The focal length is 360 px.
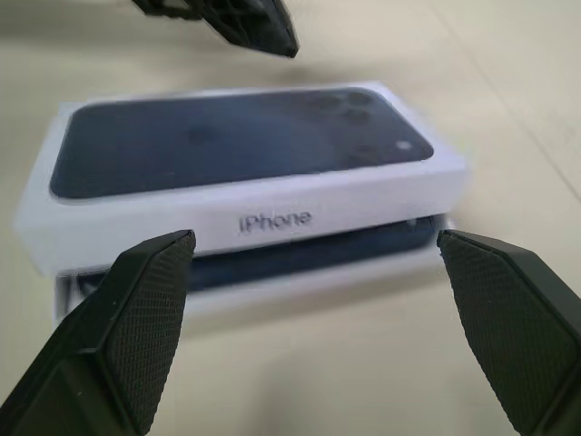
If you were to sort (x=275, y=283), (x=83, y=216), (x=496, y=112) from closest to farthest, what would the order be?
1. (x=83, y=216)
2. (x=275, y=283)
3. (x=496, y=112)

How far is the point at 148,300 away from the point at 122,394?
0.67 inches

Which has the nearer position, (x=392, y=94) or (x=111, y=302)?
(x=111, y=302)

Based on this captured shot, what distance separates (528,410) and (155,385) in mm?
72

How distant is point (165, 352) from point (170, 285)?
1.5 cm

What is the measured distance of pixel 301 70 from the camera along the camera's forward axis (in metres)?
0.230

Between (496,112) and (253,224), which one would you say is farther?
(496,112)

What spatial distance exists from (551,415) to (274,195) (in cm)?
9.3

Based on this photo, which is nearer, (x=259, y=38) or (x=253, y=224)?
(x=253, y=224)

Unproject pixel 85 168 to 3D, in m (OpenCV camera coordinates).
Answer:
(-0.073, -0.018, 0.129)

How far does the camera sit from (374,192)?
141 mm

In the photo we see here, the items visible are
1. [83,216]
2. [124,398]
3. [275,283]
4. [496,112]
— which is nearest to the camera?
[124,398]

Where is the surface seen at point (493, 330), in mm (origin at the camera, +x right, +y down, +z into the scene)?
(44, 24, 76)

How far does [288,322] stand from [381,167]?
71 mm

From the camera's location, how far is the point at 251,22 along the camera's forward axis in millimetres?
176

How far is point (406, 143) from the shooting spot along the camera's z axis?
156 millimetres

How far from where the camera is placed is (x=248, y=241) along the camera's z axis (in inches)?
5.37

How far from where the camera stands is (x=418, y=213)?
157mm

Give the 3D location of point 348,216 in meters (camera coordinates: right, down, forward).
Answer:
(0.025, 0.000, 0.145)

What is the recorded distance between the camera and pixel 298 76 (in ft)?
0.740

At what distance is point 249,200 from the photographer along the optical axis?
0.409ft

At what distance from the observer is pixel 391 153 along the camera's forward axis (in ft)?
0.490
